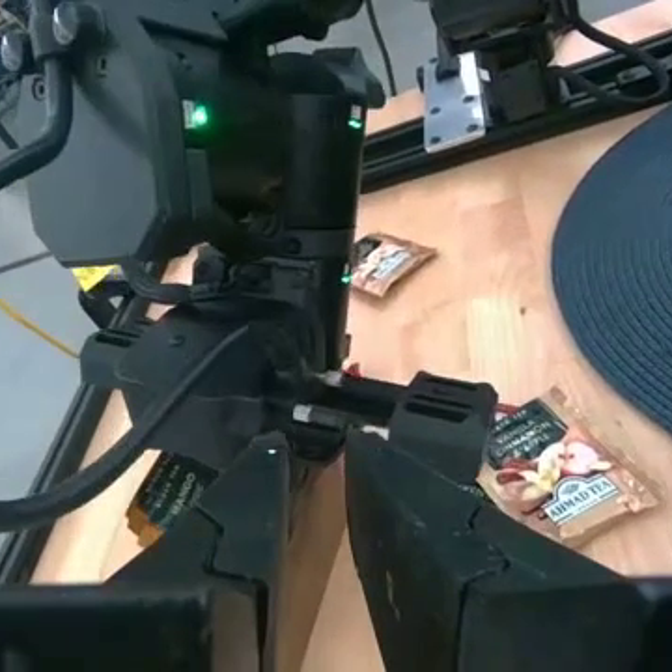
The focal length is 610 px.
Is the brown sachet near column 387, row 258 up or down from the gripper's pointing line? down
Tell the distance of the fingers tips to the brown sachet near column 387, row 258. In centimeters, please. 37.8
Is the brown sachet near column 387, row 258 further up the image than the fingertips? yes
